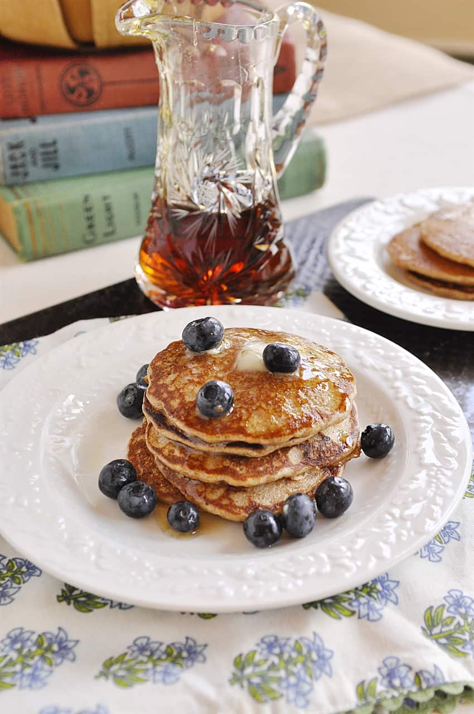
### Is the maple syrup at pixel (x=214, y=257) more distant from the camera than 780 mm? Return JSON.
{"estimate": false}

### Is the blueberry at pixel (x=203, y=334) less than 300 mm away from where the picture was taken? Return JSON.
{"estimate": false}

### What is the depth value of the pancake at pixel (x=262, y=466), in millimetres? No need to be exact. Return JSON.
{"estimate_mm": 433}

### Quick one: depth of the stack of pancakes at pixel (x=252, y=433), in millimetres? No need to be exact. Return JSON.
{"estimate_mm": 428}

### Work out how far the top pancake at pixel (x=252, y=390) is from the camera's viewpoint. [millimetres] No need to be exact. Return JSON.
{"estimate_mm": 445}

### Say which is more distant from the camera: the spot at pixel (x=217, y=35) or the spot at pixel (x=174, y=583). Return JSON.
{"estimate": "spot at pixel (x=217, y=35)"}

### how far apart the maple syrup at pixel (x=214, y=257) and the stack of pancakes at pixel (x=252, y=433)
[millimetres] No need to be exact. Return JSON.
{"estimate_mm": 162}

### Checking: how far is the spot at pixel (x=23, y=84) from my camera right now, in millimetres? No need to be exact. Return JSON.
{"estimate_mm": 681}

